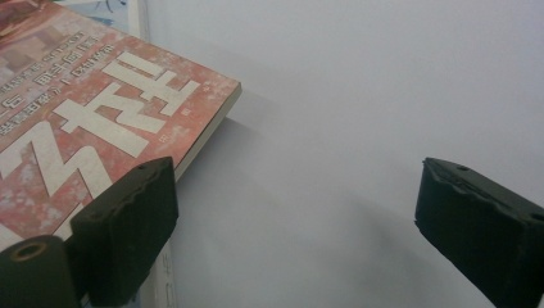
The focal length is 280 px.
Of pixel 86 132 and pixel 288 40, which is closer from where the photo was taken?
pixel 86 132

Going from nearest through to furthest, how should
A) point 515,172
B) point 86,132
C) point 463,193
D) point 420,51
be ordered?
point 463,193
point 86,132
point 515,172
point 420,51

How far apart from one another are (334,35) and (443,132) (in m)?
0.081

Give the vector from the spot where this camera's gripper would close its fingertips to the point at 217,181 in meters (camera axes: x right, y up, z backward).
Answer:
(-0.032, -0.005, -0.006)

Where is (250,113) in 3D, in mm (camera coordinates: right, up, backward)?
(-10, 19, -136)

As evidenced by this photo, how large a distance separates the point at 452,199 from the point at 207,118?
0.259ft

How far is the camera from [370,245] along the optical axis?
0.355ft

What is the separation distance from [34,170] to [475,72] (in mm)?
204

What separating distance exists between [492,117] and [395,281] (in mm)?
99

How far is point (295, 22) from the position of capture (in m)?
0.169

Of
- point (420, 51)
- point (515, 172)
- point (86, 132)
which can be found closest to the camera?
point (86, 132)

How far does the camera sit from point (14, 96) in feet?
0.323

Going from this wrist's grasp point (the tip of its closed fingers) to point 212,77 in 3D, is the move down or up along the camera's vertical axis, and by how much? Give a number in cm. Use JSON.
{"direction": "up", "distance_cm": 3.7}

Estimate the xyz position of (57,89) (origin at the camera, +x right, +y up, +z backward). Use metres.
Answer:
(-0.079, 0.024, -0.101)

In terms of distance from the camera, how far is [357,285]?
102 millimetres

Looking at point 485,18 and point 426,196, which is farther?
point 485,18

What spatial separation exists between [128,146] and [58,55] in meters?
0.057

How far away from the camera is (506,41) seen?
0.543 ft

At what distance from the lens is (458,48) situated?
0.162m

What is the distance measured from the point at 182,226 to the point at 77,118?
5.4 cm

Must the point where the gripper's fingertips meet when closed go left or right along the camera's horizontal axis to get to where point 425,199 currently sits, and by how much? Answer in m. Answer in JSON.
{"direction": "right", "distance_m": 0.037}

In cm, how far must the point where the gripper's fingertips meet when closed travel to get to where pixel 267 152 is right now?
1.9

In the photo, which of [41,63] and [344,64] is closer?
[41,63]

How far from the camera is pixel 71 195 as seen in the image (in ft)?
0.272

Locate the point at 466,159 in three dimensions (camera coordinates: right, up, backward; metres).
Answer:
(0.089, -0.003, -0.127)

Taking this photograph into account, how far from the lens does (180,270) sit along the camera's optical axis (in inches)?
4.02

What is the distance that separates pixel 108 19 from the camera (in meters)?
0.151
